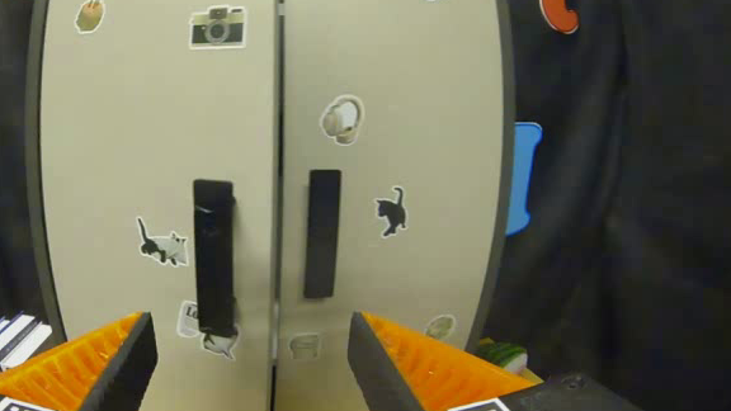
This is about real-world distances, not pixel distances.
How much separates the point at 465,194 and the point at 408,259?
98 mm

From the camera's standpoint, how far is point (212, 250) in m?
0.318

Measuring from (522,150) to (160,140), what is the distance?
2.745 feet

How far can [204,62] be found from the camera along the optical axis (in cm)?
30.3

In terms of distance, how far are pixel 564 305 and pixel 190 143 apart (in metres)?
1.218

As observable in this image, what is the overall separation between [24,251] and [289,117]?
0.681 meters

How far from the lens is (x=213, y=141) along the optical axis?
0.324 m

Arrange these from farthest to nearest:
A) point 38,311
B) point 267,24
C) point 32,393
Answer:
1. point 38,311
2. point 267,24
3. point 32,393

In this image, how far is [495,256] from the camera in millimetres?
466

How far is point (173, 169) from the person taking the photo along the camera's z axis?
1.073 ft

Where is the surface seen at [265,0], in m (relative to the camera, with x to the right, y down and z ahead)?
(-0.075, -0.193, 0.290)

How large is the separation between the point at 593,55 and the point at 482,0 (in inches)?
30.28

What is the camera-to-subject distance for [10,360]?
1.227 ft

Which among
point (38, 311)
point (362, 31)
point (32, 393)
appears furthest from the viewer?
point (38, 311)

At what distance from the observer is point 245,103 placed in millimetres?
316

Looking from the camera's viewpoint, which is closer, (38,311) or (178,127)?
(178,127)

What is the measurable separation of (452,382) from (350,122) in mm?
310

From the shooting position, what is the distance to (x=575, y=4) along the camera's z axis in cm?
88.5

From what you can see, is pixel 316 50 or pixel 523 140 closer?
pixel 316 50

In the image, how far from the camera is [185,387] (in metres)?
0.384

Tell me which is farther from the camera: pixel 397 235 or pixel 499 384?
pixel 397 235

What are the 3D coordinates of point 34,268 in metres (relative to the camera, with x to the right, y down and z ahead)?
(-0.647, 0.181, 0.617)

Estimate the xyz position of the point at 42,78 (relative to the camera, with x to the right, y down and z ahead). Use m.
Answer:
(-0.302, -0.130, 0.275)
